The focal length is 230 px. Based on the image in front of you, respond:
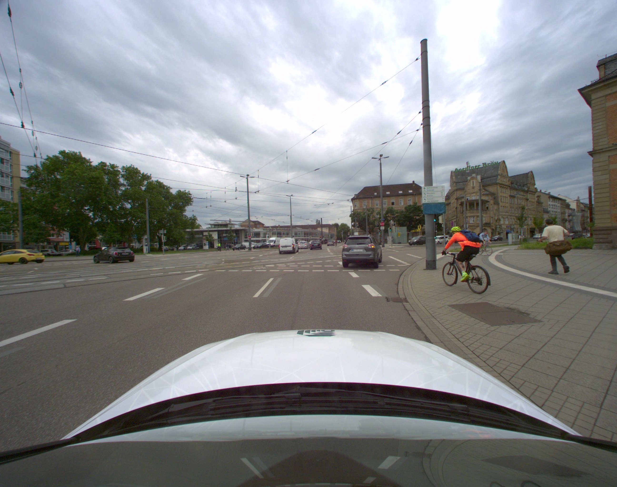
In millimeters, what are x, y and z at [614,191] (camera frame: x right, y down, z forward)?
(19490, -3225, 14886)

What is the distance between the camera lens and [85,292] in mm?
6862

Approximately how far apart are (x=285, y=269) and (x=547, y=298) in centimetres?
914

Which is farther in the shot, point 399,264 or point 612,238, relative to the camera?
point 612,238

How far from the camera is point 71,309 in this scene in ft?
17.3

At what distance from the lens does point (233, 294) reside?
6501 millimetres

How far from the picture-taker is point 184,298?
610 centimetres

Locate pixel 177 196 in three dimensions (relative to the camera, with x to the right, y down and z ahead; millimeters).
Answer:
(-37465, -12451, 63801)

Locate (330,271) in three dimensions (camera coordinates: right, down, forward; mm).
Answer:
(807, 1348, 10553)

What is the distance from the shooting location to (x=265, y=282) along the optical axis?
27.2ft

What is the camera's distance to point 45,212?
47138mm

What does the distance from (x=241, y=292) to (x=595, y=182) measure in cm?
2346

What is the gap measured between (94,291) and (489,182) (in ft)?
335

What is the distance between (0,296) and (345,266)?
37.9ft

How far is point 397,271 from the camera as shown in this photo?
10.4 m

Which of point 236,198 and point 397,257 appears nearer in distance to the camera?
point 397,257

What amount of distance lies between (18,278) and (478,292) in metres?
18.4

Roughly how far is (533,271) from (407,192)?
72.8 m

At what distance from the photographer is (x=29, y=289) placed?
7431 millimetres

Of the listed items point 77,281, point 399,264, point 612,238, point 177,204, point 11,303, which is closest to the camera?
point 11,303

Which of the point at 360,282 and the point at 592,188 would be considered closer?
the point at 360,282

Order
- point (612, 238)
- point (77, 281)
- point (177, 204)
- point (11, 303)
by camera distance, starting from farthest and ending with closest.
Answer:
point (177, 204) → point (612, 238) → point (77, 281) → point (11, 303)

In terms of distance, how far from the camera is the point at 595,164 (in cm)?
1547
